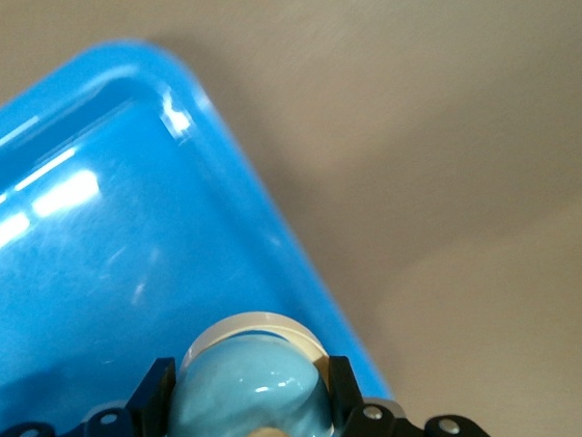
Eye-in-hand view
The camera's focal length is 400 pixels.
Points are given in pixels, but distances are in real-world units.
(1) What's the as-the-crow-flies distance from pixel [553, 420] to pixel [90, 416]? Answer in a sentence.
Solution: Pixel [553, 420] and pixel [90, 416] are 31.2 centimetres apart.
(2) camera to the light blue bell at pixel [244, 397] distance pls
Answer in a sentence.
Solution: The z-distance from the camera to the light blue bell at pixel [244, 397] is 12.5 centimetres.
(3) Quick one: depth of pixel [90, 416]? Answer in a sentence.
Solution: Pixel [90, 416] has a depth from the camera of 11.1 centimetres.
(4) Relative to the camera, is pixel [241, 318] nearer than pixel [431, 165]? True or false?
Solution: True.
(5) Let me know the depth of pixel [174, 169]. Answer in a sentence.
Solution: Measured from the camera, pixel [174, 169] is 21.4 centimetres away.
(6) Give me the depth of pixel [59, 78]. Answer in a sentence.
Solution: From where the picture was taken, pixel [59, 78] is about 16.7 centimetres away.
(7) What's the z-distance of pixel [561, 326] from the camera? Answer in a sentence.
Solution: The distance between the lens and pixel [561, 326] is 26.5 centimetres.
